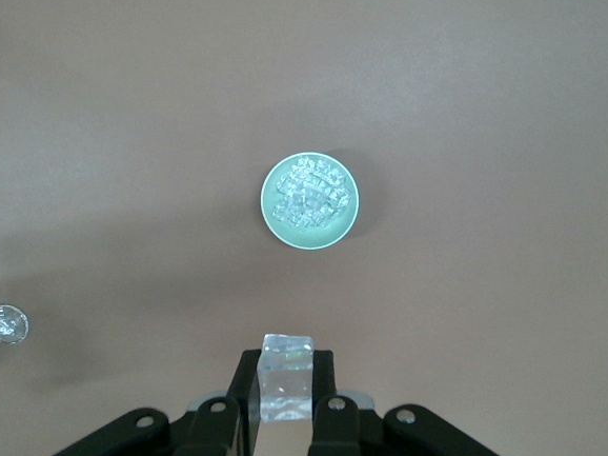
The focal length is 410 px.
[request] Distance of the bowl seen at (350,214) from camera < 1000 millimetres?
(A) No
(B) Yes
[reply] B
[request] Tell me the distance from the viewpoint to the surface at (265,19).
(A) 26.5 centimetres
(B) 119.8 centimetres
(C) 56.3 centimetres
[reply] C
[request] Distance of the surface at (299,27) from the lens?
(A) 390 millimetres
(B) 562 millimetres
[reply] B
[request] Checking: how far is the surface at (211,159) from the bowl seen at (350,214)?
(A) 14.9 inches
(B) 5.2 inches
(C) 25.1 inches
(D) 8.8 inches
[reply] D
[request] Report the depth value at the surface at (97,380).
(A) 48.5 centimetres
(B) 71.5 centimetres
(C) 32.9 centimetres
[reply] B
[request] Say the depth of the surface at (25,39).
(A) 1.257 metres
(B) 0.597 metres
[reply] B
